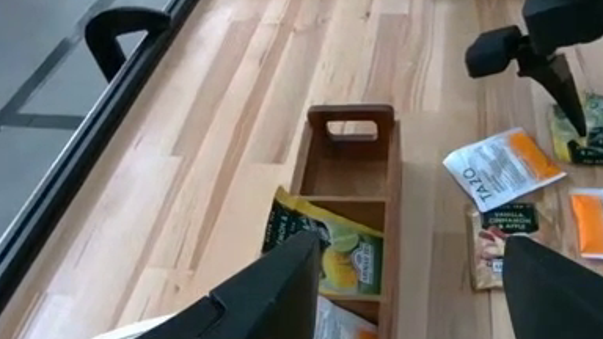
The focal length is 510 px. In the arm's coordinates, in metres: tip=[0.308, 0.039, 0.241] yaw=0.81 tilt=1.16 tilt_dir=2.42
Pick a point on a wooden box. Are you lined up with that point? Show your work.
Wooden box: pixel (346, 178)
Spot straight below the gripper: below the picture
Error right in the picture ≈ -0.056 m
Error up in the picture ≈ 0.243 m
Picture right, in the arm's axes = (cos(yaw), sin(yaw)) = (cos(0.81), sin(0.81)) = (0.689, 0.724)
Picture up, in the arm's axes = (-sin(yaw), cos(yaw)) = (-0.724, 0.689)
Move = error right × picture right + error up × picture up = -0.056 × (0.689, 0.724) + 0.243 × (-0.724, 0.689) = (-0.215, 0.127) m
Goal = tip + move = (0.308, 0.039) + (-0.215, 0.127) = (0.093, 0.166) m
Length of the move = √((-0.215)² + 0.127²) = 0.250 m
Lined up (within 0.02 m)? 0.250 ≥ 0.02, so no
